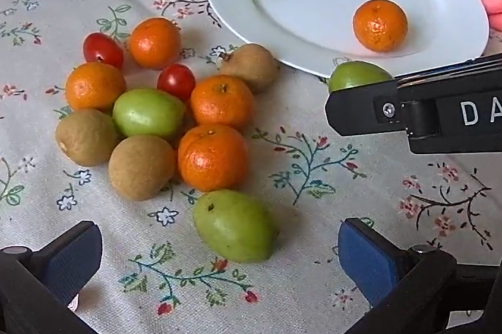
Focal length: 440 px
The answer for where the small green fruit at pixel (240,230) is vertically in the image relative to the small orange at pixel (378,21) is down.
With the tangerine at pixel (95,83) as the reference, the small orange at pixel (378,21) lies to the right in the picture.
With the small green fruit at pixel (240,230) as reference, camera depth of the small orange at pixel (378,21): farther.
In this photo, the way the small orange at pixel (378,21) must go, left or right, to reach the small green fruit at pixel (240,230) is left.
Looking at the image, the small green fruit at pixel (240,230) is positioned relative to the tangerine in this vertical direction: down.
